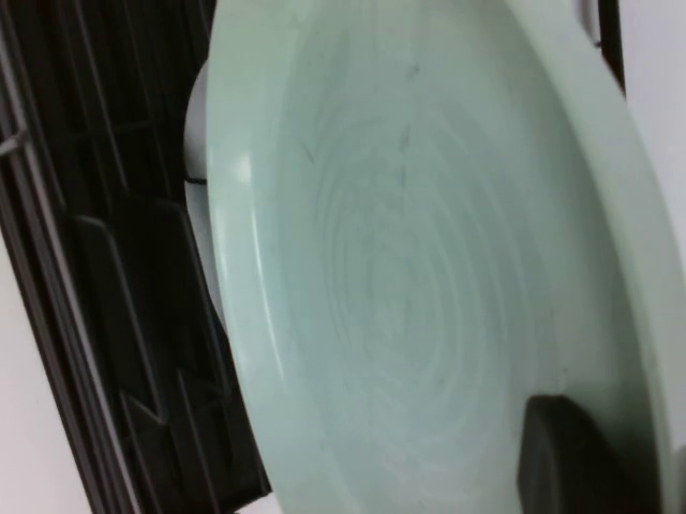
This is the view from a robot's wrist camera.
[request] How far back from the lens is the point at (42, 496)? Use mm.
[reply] roughly 353 millimetres
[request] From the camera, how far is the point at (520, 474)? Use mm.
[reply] roughly 119 millimetres
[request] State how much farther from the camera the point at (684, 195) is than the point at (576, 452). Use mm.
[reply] roughly 304 millimetres
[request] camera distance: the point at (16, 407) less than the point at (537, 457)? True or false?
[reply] false
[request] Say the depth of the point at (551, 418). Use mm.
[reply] roughly 104 millimetres
